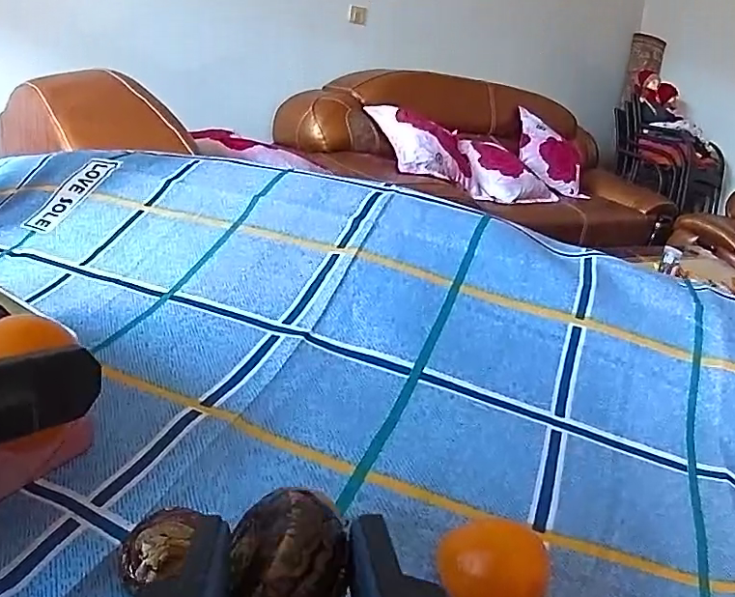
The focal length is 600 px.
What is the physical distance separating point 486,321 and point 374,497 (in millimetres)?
149

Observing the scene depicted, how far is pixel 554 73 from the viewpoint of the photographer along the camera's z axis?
3515 mm

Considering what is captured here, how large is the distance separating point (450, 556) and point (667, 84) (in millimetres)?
4253

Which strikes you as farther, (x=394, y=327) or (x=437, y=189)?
(x=437, y=189)

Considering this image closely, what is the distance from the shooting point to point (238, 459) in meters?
0.23

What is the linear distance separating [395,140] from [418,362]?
7.029ft

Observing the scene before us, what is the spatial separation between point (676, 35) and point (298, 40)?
9.703 feet

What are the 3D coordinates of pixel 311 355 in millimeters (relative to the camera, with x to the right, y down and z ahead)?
(-29, 30, 306)

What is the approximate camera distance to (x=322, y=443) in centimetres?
25.0

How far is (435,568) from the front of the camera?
196mm

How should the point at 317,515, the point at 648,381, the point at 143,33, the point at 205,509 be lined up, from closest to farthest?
the point at 317,515 → the point at 205,509 → the point at 648,381 → the point at 143,33

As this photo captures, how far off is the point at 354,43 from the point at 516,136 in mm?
957

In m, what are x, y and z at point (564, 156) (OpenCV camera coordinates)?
(1.064, -0.778, 3.007)

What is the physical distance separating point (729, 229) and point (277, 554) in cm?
347.1

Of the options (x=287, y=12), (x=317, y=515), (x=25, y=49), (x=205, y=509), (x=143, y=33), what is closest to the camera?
(x=317, y=515)

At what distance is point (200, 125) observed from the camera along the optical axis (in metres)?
2.42

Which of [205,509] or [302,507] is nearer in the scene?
[302,507]

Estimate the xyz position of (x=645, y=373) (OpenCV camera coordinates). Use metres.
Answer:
(0.162, 0.038, 0.315)

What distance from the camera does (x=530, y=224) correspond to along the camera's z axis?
2394 mm

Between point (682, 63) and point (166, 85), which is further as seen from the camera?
point (682, 63)

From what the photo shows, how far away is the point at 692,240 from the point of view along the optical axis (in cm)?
290.5

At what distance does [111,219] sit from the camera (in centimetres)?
40.7

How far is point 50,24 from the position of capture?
6.163 ft
